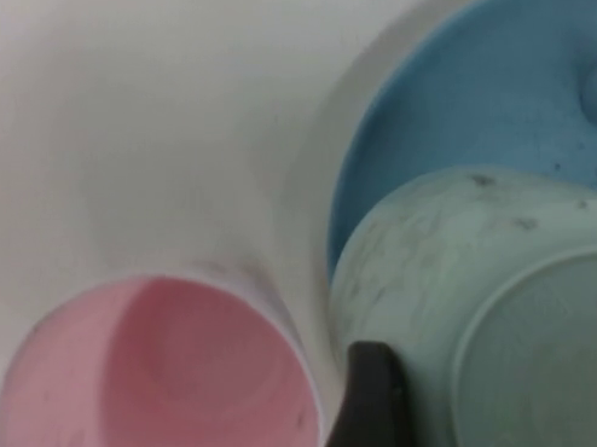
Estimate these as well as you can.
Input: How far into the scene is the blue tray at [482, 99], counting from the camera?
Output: Roughly 26.6 cm
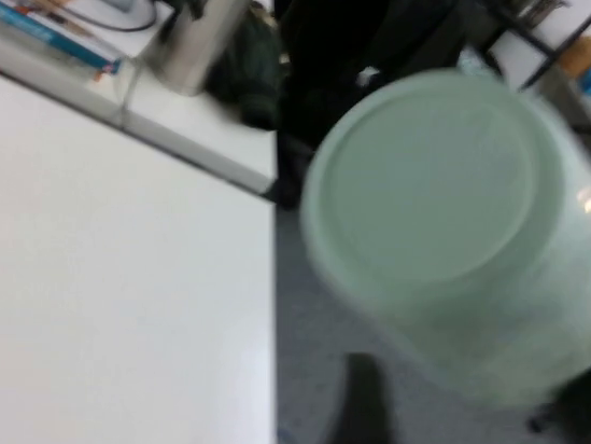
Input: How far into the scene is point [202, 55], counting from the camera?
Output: Roughly 84.9 cm
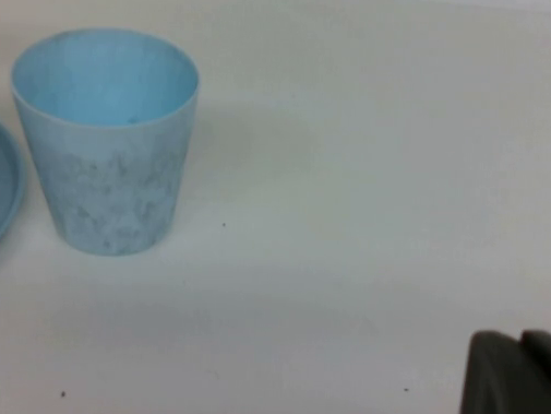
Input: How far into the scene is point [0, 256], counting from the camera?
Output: Roughly 30.8 cm
